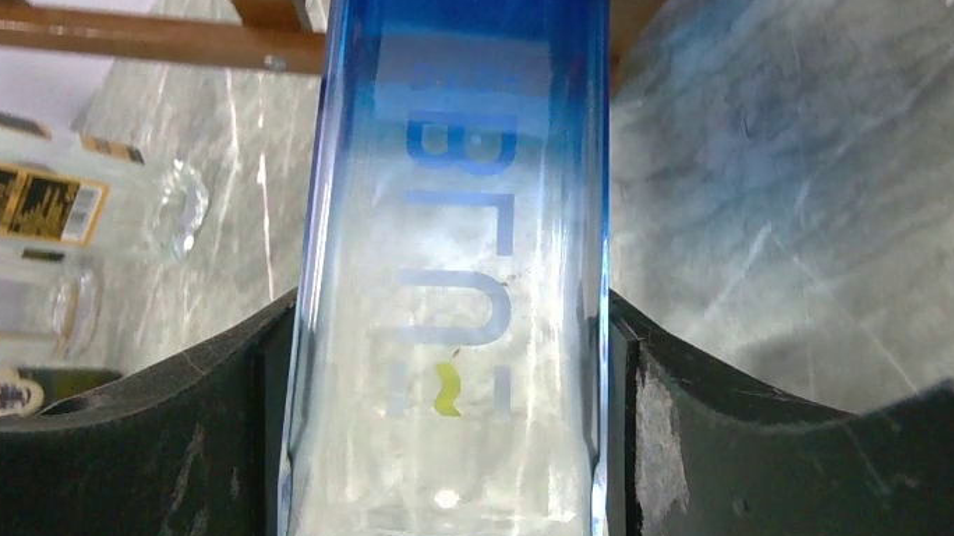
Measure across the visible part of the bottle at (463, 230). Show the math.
Physical size ≈ 6.0 cm
Opposite edges: (306, 230), (607, 230)
Size in pixels = 607 − 306 = 301 px
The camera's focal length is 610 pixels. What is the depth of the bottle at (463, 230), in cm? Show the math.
Distance from the camera = focal length × physical size / size in pixels = 610 × 6.0 / 301 = 12.2 cm
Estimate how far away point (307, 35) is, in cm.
19.8
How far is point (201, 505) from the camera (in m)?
0.081
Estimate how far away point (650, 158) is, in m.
0.195
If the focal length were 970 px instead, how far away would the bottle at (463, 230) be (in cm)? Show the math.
Distance from the camera = focal length × physical size / size in pixels = 970 × 6.0 / 301 = 19.3 cm
